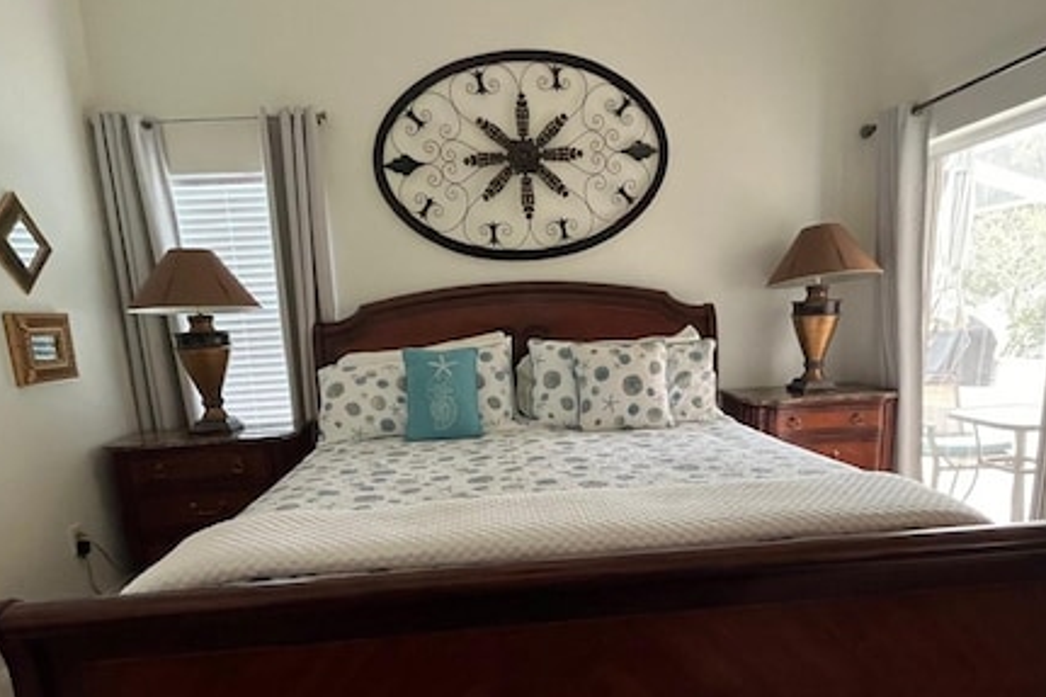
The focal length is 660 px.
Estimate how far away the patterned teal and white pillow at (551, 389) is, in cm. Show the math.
Edges: (549, 340), (554, 428)
True size ≈ 38.7 cm
Size in pixels = √((554 - 549)² + (428 - 340)²) = 88 px
Distance from the camera = focal length × true size / size in pixels = 660 × 38.7 / 88 = 290.3 cm
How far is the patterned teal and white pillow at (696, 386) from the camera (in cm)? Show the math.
Edges: (690, 338), (696, 421)
True size ≈ 36.8 cm
Size in pixels = √((696 - 690)² + (421 - 338)²) = 83 px
Distance from the camera = focal length × true size / size in pixels = 660 × 36.8 / 83 = 292.6 cm
